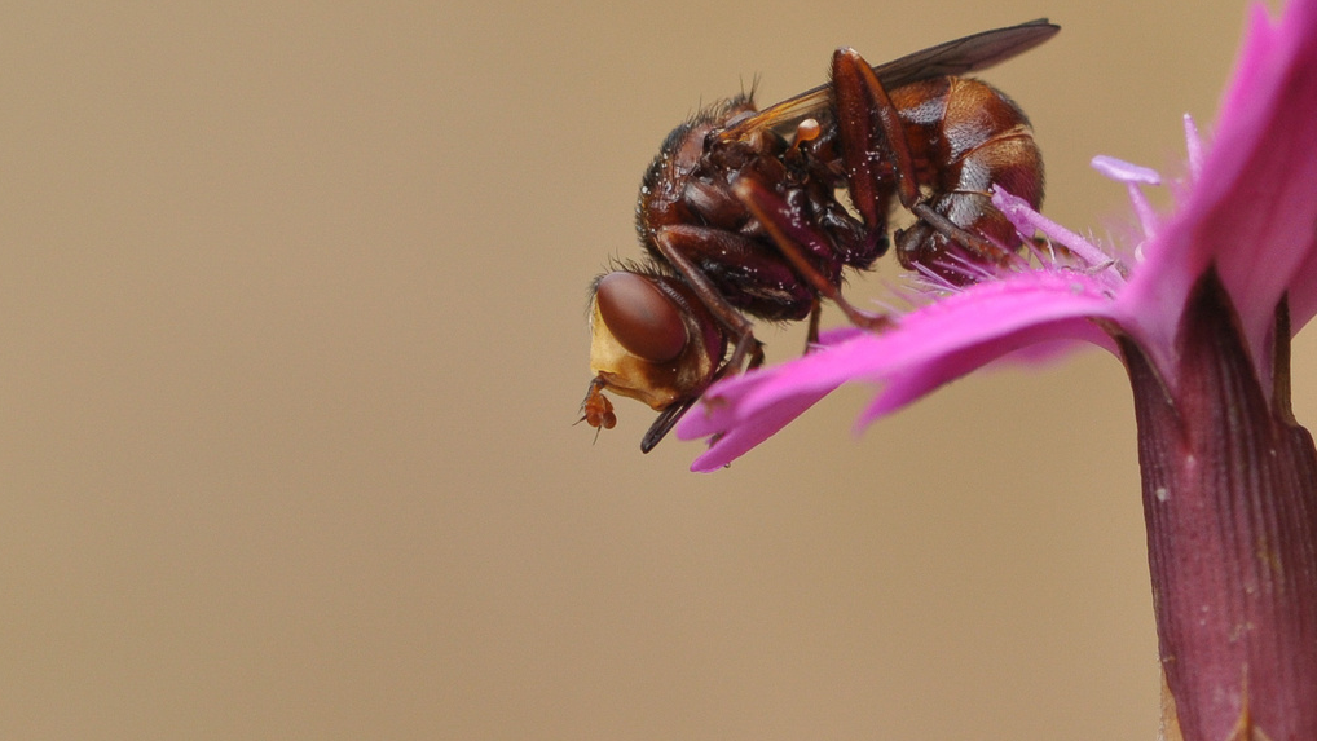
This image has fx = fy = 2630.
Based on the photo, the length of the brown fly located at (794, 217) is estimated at 11 mm.
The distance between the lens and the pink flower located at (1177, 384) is 43 mm.
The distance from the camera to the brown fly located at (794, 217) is 53 mm.
